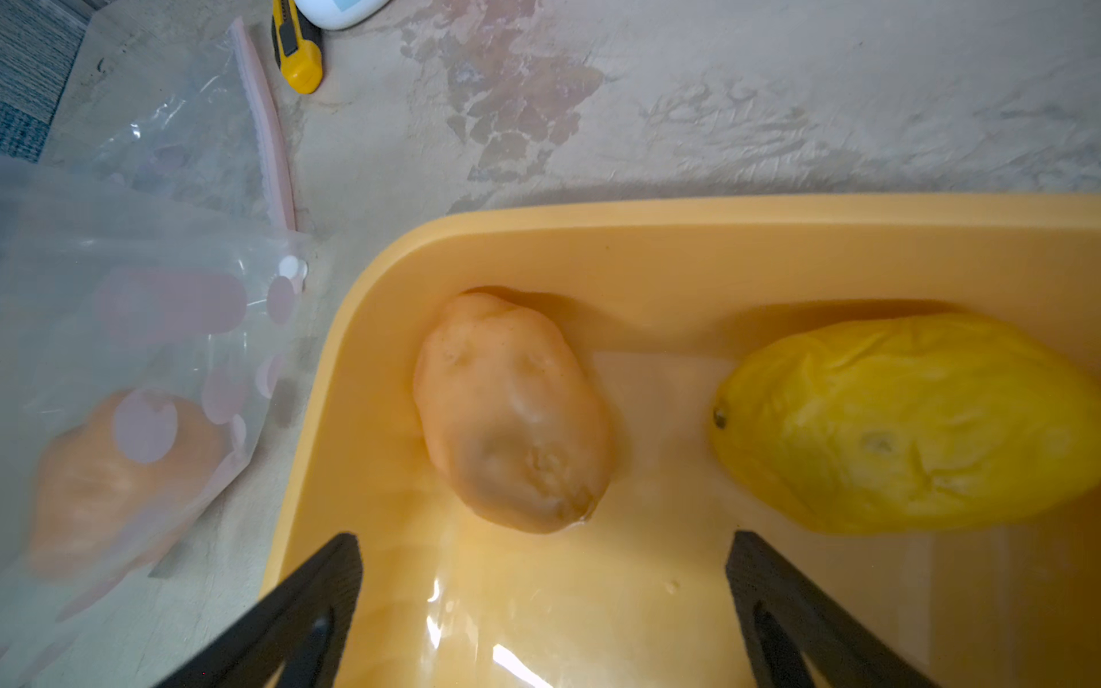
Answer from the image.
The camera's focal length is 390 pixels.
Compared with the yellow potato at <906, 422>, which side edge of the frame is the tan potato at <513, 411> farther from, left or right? Right.
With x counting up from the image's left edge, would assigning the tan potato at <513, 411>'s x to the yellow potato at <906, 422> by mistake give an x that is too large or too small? Too small.
